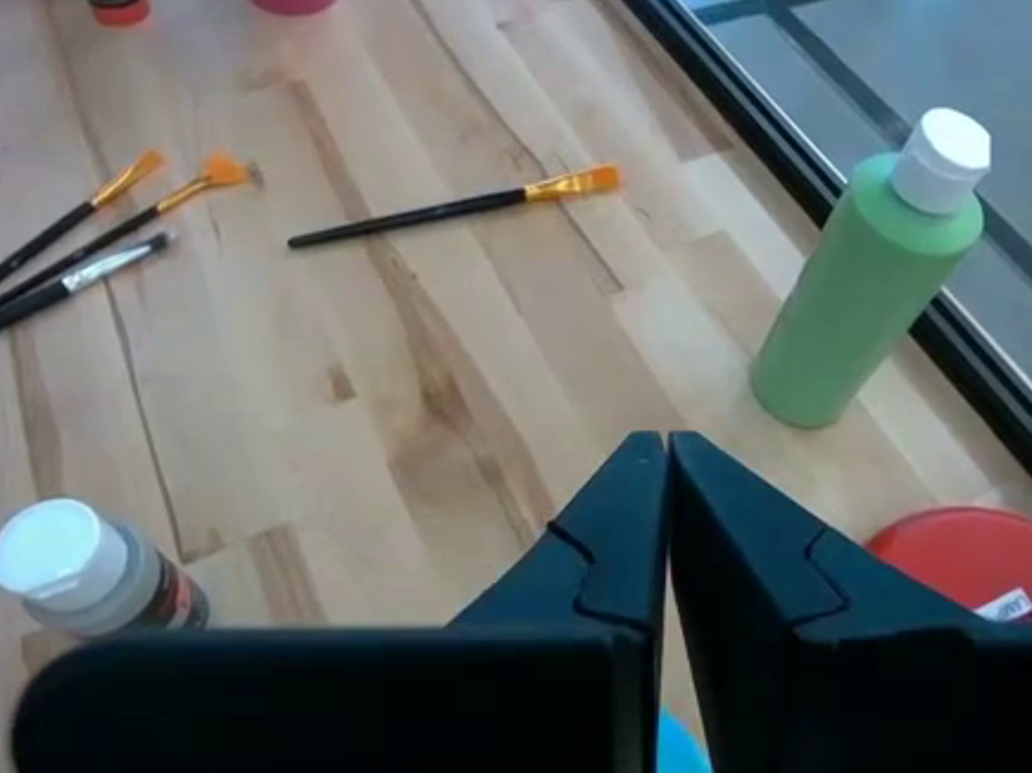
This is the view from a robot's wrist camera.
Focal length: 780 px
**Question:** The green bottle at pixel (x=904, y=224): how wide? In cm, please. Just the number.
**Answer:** 4.8

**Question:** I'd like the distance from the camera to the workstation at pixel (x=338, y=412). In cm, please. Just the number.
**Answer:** 35.1

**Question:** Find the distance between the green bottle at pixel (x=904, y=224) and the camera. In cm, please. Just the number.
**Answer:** 26.7

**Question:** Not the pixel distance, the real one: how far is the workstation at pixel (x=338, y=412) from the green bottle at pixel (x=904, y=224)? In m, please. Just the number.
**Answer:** 0.250

